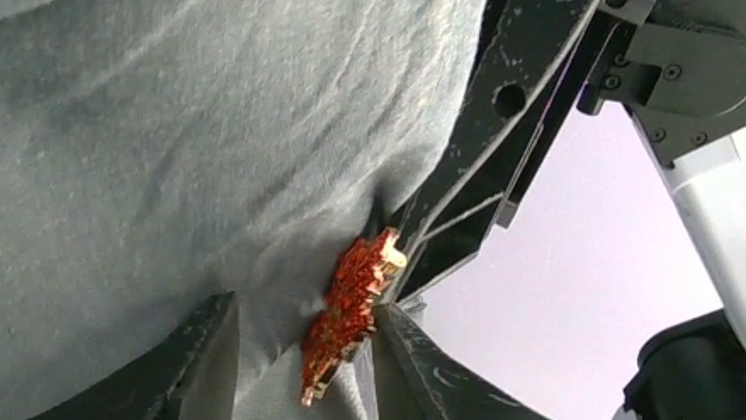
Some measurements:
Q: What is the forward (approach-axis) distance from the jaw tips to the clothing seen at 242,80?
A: About 16 mm.
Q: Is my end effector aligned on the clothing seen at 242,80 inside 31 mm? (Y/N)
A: N.
